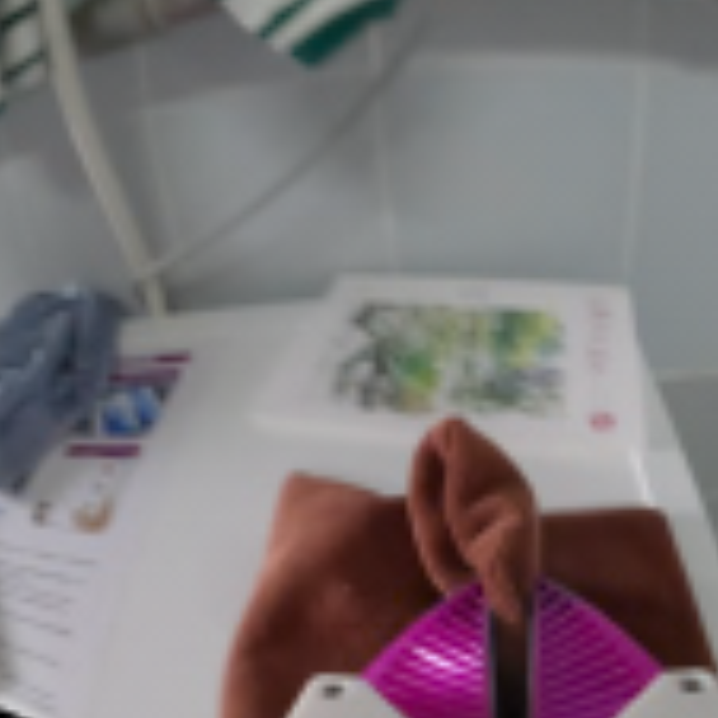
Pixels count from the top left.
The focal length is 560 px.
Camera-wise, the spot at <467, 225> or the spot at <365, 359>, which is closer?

spot at <365, 359>

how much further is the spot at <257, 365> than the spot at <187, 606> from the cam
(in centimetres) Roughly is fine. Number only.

16

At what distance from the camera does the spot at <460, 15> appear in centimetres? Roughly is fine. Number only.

34

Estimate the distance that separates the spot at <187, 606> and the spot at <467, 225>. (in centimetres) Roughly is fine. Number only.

34

